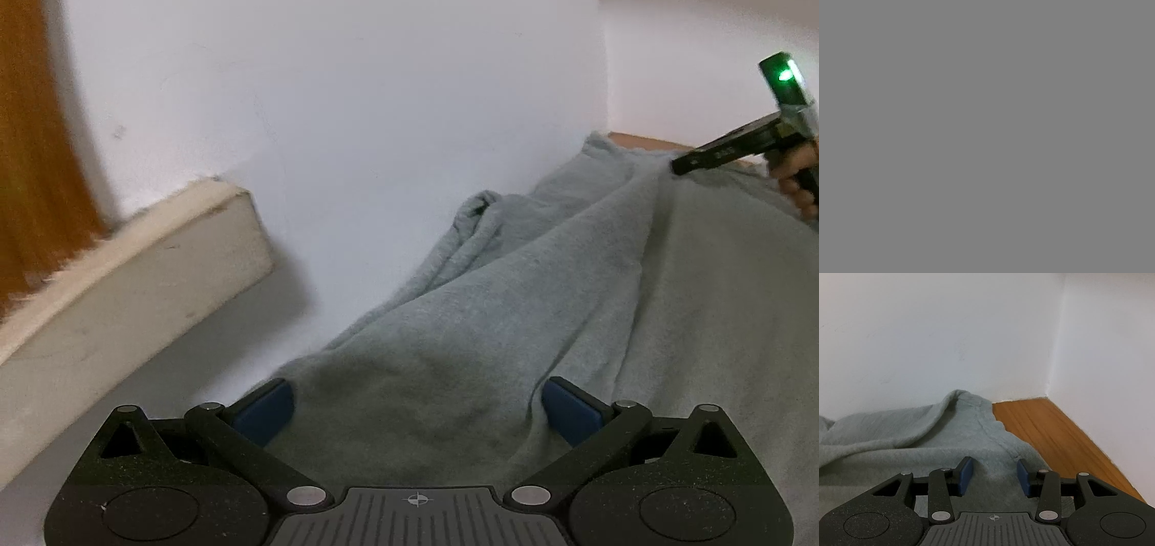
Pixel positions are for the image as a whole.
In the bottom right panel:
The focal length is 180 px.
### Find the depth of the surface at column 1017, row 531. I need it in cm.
4.7cm or so.

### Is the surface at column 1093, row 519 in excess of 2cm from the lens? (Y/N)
Y

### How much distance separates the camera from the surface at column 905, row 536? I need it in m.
Its depth is about 0.043m.

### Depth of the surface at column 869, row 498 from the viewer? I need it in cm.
Close to 5.8cm.

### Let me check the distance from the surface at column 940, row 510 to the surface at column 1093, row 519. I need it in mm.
That's roughly 55mm.

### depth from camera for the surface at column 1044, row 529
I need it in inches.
The camera is 1.8in from the surface at column 1044, row 529.

